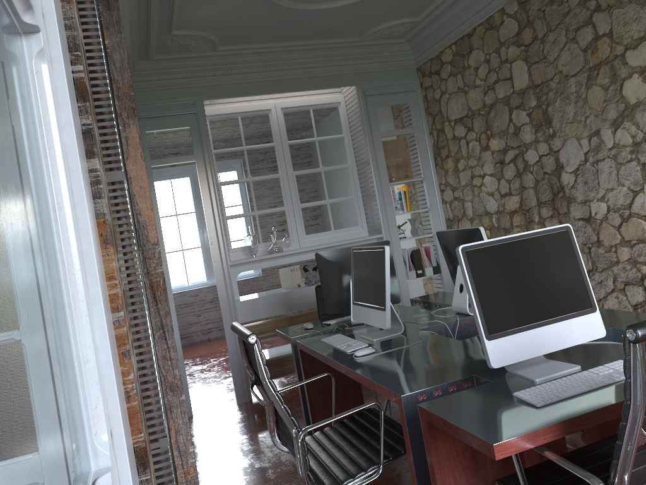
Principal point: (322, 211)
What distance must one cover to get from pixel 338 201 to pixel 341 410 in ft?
8.64

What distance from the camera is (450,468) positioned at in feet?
5.93

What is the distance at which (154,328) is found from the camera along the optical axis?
1925 millimetres

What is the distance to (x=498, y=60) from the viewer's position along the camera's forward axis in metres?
4.41

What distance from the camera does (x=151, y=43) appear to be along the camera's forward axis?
4.26 meters

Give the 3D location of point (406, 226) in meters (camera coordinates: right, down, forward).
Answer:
(0.96, 0.17, 6.43)

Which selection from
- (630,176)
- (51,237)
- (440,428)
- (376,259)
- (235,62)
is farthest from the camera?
(235,62)

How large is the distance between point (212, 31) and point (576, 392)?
3.65 m

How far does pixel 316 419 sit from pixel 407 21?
3310 millimetres

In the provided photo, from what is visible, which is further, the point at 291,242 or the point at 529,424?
the point at 291,242

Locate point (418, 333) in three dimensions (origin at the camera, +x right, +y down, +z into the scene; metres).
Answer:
(0.50, 0.63, 2.90)

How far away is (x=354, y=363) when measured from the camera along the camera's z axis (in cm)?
252

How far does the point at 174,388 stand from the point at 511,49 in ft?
11.6

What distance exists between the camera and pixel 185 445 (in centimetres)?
193

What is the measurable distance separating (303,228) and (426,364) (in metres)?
3.27

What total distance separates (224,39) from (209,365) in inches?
151

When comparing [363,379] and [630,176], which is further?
[630,176]

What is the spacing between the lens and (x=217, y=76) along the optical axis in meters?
4.92

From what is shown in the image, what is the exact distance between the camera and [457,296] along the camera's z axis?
323cm

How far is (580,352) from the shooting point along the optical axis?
2.09 metres

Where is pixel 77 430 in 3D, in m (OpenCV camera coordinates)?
(-0.20, 0.18, 0.45)

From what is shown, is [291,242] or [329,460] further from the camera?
[291,242]

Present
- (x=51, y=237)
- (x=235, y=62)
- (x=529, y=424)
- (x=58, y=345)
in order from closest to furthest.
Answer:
(x=58, y=345) < (x=51, y=237) < (x=529, y=424) < (x=235, y=62)
